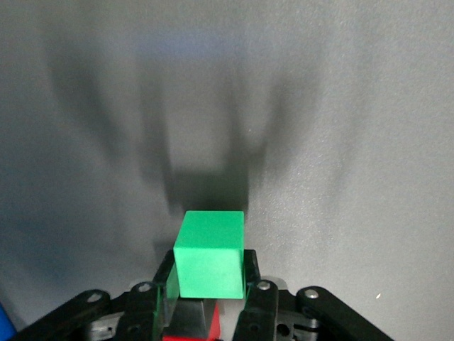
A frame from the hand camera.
<question>For my lab report, what is the width of the green cube in meters? Number only.</question>
<answer>0.035</answer>
<question>If I'm looking through this camera, how far away is the green cube in meters? Number only.</question>
<answer>0.138</answer>
